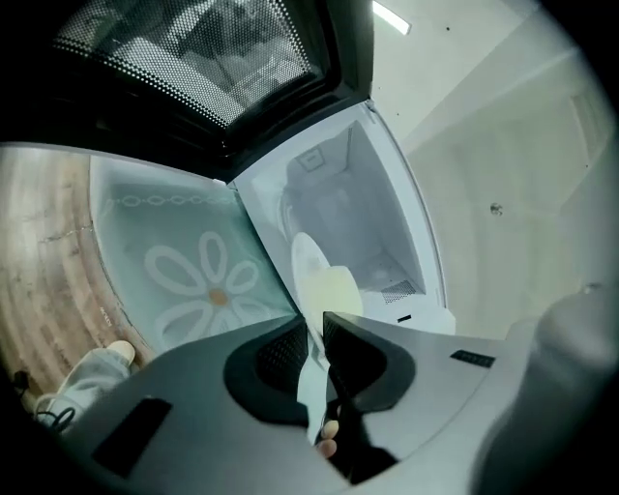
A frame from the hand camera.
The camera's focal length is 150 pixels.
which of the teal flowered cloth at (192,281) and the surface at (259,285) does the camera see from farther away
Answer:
the surface at (259,285)
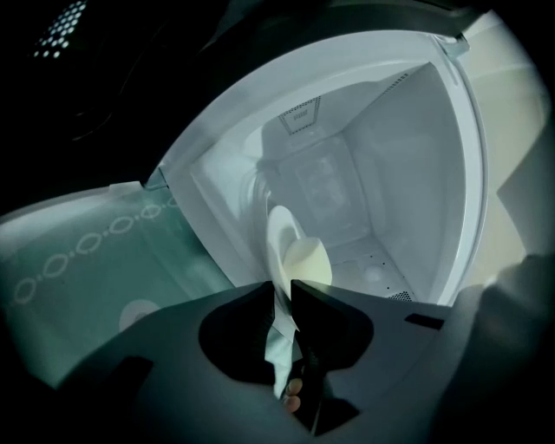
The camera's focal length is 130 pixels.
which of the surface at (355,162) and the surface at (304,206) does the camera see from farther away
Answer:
the surface at (304,206)
